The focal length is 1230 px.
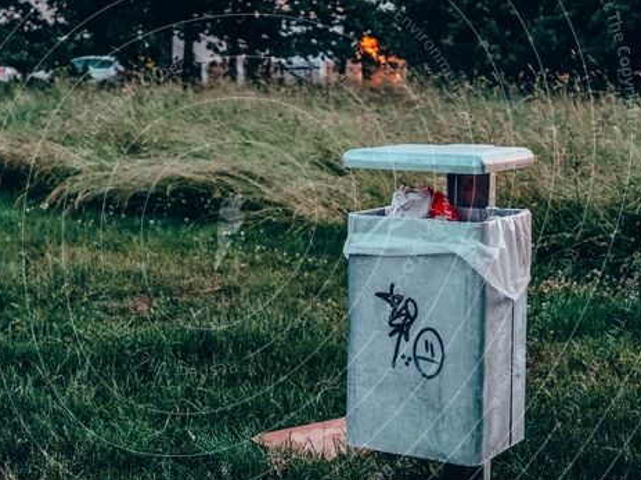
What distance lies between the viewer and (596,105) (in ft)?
40.4

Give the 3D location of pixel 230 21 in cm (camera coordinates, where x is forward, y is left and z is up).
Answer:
(2460, 179, 435)

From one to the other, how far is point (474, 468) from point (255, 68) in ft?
62.7

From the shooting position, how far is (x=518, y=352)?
442 cm

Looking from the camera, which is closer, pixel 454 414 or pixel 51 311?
pixel 454 414

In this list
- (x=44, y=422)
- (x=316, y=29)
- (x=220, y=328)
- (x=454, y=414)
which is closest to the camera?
(x=454, y=414)

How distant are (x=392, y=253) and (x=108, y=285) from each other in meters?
4.17

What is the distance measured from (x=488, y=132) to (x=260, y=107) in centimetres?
344

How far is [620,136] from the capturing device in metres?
10.4

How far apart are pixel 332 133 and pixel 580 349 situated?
6010mm

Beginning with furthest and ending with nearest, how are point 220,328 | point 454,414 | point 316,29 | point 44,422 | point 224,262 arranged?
point 316,29 > point 224,262 > point 220,328 > point 44,422 > point 454,414

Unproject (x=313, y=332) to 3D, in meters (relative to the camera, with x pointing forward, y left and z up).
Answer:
(6.67, 0.04, -0.50)

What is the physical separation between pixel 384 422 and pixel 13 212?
25.5ft

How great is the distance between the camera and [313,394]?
5.63m

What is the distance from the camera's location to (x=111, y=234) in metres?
10.2

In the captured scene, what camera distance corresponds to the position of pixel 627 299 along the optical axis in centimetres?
749

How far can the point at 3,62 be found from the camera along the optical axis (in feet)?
81.3

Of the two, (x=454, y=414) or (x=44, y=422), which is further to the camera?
(x=44, y=422)

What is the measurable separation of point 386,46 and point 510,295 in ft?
65.9

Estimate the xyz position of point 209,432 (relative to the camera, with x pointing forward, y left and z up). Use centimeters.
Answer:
(512, 46, -80)

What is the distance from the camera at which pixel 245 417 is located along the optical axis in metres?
5.32

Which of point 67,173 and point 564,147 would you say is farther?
point 67,173

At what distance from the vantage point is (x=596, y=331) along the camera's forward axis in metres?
6.84
